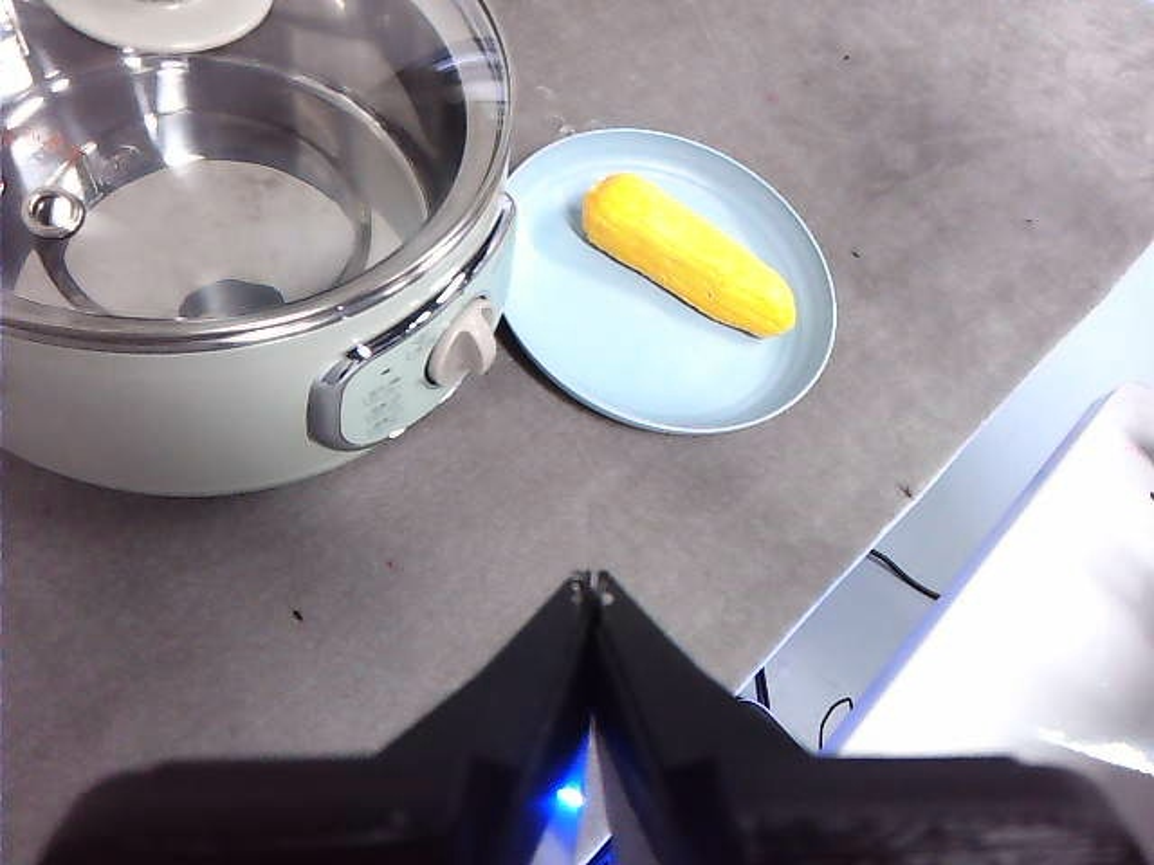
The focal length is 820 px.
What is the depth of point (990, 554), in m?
0.448
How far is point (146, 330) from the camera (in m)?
0.240
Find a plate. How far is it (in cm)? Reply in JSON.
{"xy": [631, 361], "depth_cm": 43.5}
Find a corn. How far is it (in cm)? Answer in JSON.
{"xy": [687, 256], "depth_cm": 44.3}
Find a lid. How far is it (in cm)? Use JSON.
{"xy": [361, 125], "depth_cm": 39.6}
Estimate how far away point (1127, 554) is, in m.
0.467
